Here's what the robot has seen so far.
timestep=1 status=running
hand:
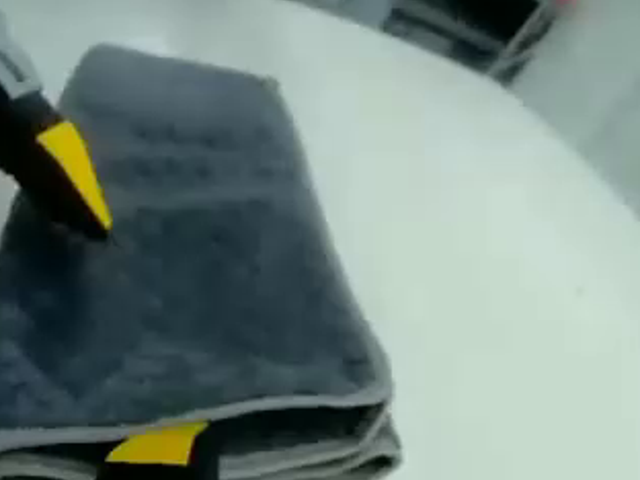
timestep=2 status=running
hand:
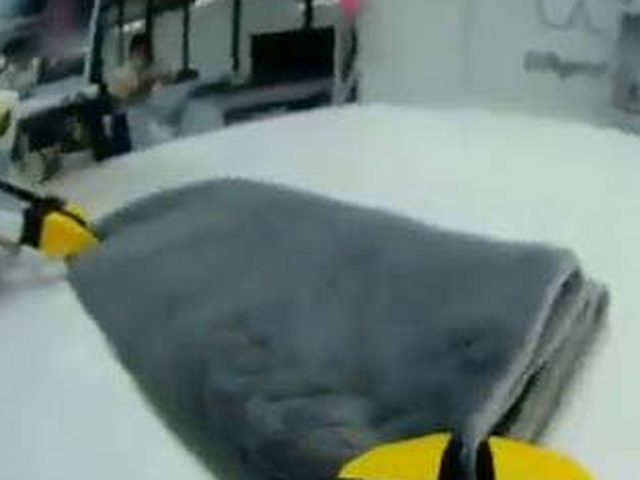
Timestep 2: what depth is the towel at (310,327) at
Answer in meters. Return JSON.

{"value_m": 0.175}

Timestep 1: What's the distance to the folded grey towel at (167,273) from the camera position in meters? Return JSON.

{"value_m": 0.185}

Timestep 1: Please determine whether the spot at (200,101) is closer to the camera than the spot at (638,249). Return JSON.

{"value": true}

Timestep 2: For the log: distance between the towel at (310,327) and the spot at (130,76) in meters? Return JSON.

{"value_m": 3.407}

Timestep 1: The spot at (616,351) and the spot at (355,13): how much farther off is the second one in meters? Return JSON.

{"value_m": 1.913}

